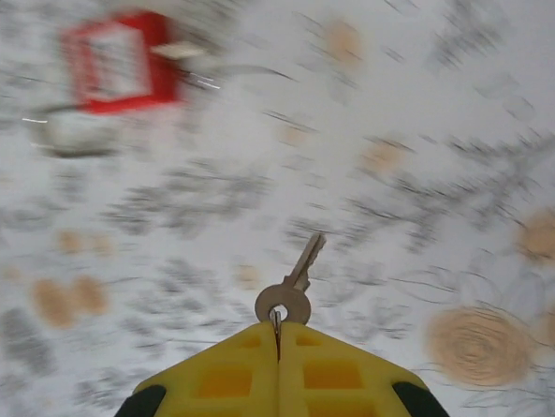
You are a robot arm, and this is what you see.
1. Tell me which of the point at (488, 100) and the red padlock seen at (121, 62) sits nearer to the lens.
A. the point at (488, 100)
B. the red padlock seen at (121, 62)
A
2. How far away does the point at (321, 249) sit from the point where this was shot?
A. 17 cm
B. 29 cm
A
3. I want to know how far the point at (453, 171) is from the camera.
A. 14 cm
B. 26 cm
A
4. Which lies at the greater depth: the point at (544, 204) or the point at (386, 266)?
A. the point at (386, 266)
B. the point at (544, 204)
A
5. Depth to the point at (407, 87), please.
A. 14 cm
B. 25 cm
A
